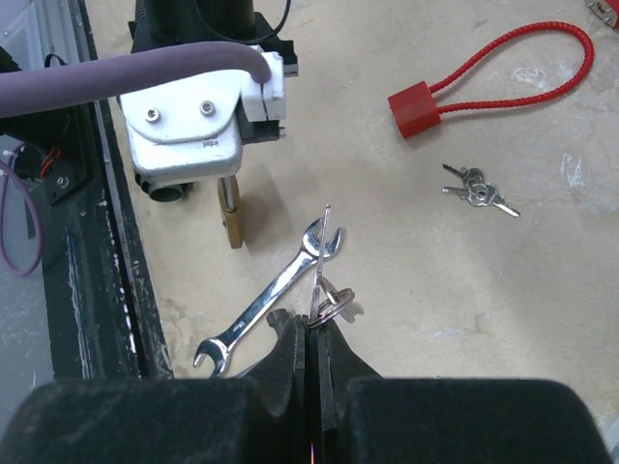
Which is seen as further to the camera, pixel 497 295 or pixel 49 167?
pixel 49 167

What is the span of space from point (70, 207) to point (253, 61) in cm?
44.6

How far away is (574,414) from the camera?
0.101 ft

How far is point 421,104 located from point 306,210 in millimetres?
123

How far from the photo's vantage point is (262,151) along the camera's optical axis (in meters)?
0.392

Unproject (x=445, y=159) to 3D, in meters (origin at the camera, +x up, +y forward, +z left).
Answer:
(0.053, 0.310, -0.101)

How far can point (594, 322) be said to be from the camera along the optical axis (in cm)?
24.4

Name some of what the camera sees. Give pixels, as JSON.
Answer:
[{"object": "key", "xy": [321, 246]}]

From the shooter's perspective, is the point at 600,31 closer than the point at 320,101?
Yes

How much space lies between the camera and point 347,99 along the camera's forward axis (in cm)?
36.3

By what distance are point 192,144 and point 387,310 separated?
0.646 ft

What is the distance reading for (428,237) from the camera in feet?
0.990

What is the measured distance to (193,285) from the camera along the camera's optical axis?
1.284 ft

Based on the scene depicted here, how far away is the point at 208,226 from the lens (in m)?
0.400

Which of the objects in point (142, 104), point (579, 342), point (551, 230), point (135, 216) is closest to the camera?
point (142, 104)

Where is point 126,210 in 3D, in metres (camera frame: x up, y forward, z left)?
(0.024, 0.461, 0.199)

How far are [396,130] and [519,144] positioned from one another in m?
0.092

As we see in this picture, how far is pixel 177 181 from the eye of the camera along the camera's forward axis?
0.558 feet
